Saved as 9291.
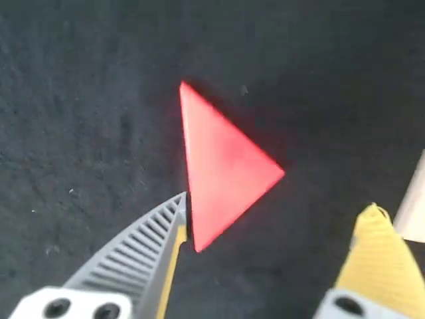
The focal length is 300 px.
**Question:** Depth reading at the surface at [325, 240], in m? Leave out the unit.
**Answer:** 0.179

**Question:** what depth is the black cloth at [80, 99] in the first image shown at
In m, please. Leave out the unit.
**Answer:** 0.155

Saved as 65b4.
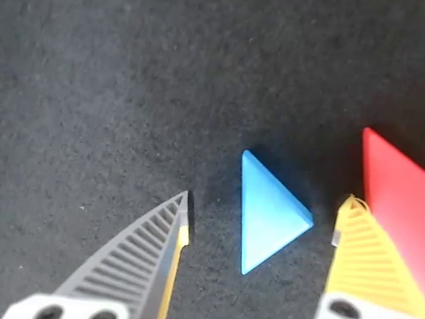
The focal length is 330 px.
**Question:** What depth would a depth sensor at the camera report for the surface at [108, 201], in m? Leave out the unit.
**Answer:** 0.133

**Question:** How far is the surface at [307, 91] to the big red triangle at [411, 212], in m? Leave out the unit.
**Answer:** 0.049

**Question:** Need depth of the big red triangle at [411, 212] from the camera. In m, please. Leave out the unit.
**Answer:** 0.103

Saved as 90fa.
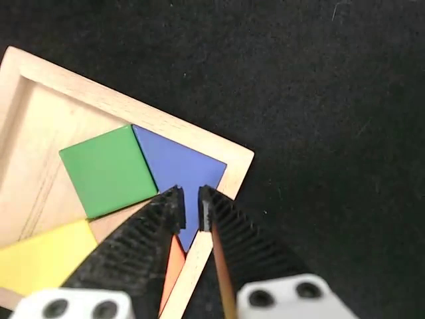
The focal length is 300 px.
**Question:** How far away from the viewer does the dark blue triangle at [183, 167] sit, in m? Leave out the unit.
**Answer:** 0.147

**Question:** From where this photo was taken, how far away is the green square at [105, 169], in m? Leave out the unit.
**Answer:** 0.143

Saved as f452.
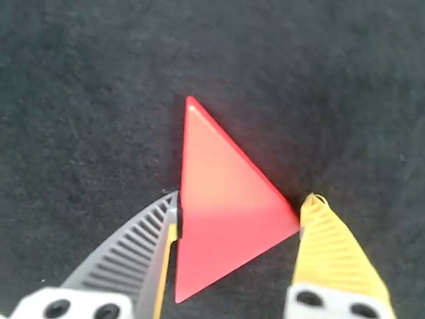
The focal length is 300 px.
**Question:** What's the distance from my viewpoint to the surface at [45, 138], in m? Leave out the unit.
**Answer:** 0.110

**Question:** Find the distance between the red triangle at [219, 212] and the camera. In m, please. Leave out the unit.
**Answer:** 0.114

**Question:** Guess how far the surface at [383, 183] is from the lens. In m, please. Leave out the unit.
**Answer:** 0.102

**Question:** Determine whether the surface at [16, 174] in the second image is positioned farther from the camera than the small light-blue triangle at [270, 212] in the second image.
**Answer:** yes

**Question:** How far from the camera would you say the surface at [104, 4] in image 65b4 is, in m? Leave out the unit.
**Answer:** 0.105

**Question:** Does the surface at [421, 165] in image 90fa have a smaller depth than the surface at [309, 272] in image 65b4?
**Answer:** no

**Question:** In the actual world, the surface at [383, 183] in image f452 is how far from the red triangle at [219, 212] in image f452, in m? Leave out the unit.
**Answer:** 0.057

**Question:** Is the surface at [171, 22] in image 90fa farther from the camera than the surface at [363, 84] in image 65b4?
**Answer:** yes

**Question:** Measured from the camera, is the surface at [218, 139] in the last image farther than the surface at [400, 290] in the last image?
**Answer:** no

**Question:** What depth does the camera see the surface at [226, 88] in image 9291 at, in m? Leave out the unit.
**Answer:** 0.151

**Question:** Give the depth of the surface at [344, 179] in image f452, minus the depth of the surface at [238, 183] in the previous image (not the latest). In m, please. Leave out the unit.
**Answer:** -0.044

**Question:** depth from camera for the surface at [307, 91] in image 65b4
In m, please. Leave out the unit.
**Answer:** 0.101

